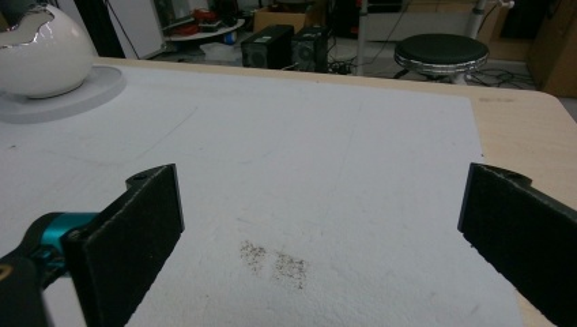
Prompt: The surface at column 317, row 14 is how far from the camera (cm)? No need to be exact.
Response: Estimated at 257 cm.

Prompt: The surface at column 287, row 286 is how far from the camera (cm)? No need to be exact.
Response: Estimated at 18 cm.

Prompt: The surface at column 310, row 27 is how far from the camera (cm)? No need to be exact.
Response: Estimated at 185 cm.

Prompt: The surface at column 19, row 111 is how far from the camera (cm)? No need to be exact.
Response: Estimated at 38 cm.

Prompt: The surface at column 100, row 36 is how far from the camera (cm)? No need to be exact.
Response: Estimated at 130 cm.

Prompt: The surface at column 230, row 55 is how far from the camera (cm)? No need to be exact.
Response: Estimated at 261 cm.

